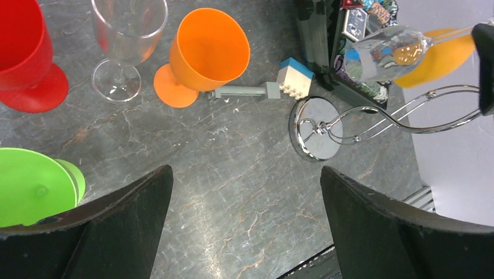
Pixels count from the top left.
Operator: Swinging the camera right or left would put the red goblet @ column 33, row 79 closer to the centre of view. Which is it?
Robot: left
Operator: If the image were cropped to keep only x < width / 2, would the red goblet @ column 33, row 79 be cut out?
Robot: no
Operator: If the only one of the orange cup @ column 210, row 50 and the red goblet @ column 33, row 79 left unmoved is the one nearest the lens, is the orange cup @ column 210, row 50 left unmoved?
Robot: no
